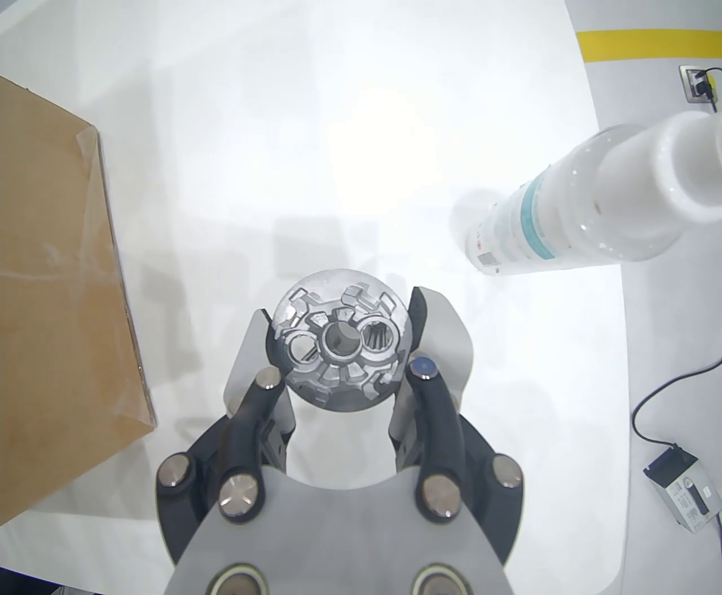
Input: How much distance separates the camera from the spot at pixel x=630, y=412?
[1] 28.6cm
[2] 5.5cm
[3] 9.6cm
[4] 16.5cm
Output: [4]
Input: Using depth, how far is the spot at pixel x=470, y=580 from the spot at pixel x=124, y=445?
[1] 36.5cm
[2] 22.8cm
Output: [2]
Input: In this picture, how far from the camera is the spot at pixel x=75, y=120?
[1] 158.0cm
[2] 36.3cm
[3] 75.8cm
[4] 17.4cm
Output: [4]
